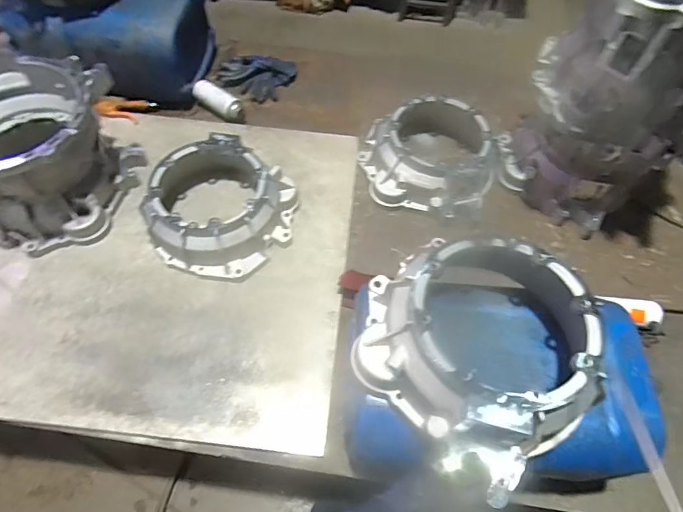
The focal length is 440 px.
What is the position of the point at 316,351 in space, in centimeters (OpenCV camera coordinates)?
(-5.1, 19.3, 88.5)

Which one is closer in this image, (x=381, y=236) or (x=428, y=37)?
(x=381, y=236)

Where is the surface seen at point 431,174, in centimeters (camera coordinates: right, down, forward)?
(20.3, -18.5, 98.9)

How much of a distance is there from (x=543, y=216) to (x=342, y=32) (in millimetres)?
1109

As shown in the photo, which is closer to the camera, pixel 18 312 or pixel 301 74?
pixel 18 312

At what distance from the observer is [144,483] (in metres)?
1.123

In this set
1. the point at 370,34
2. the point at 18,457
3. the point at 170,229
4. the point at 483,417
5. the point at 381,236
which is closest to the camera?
the point at 483,417

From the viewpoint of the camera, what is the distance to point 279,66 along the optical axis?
1.230 meters

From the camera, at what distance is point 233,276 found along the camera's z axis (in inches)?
36.90

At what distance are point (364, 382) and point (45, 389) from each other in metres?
0.624

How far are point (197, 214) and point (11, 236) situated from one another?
38.3cm

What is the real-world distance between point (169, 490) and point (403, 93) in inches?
48.77

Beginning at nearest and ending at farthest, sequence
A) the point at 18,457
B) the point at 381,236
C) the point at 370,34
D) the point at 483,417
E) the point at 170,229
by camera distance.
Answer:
the point at 483,417, the point at 170,229, the point at 381,236, the point at 18,457, the point at 370,34

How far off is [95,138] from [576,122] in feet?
3.185

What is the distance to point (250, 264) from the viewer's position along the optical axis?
948 millimetres

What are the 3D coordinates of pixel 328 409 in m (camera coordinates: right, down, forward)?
(-0.025, 0.296, 0.844)

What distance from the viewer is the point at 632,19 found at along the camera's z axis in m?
0.655

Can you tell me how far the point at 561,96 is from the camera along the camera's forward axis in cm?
85.1

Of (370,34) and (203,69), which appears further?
(370,34)

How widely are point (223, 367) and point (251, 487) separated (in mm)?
502

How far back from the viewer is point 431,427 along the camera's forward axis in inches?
21.88

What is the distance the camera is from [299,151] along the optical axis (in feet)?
3.721

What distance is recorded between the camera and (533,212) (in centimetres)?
105.9
